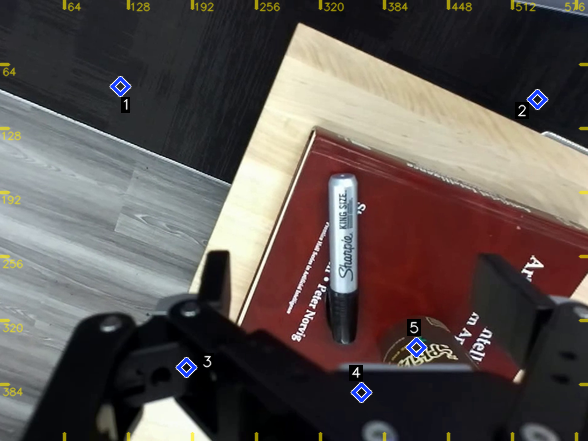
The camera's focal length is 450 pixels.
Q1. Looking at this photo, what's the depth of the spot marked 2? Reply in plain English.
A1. Along the camera's viewing axis, the spot marked 2 is 126.2 cm out.

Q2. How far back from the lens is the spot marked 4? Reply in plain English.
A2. Relative to the camera, the spot marked 4 sits at a depth of 7.9 cm.

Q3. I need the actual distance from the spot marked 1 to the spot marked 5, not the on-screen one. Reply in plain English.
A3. The vector from the spot marked 1 to the spot marked 5 has a length of 111.2 cm.

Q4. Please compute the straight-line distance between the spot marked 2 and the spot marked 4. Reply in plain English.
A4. In the real scene, the spot marked 2 and the spot marked 4 are separated by 139.5 cm, point to point.

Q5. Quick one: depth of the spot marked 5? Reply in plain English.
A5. The spot marked 5 has a depth from the camera of 34.1 cm.

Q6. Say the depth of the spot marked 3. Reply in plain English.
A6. The range from the camera to the spot marked 3 is 11.4 cm.

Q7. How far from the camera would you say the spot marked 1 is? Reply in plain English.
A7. The spot marked 1 lies at roughly 118.7 cm from the camera.

